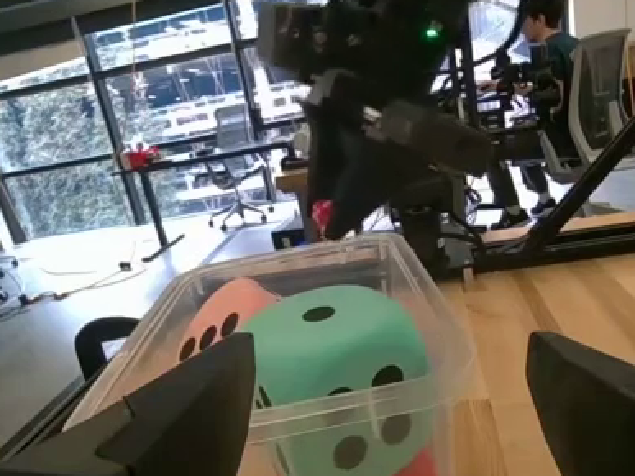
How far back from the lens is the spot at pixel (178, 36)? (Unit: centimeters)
434.3 cm
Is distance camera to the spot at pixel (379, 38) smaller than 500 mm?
yes
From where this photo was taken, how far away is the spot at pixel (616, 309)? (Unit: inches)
21.2 in
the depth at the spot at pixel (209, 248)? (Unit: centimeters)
420.6 cm
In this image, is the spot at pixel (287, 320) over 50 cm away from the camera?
no
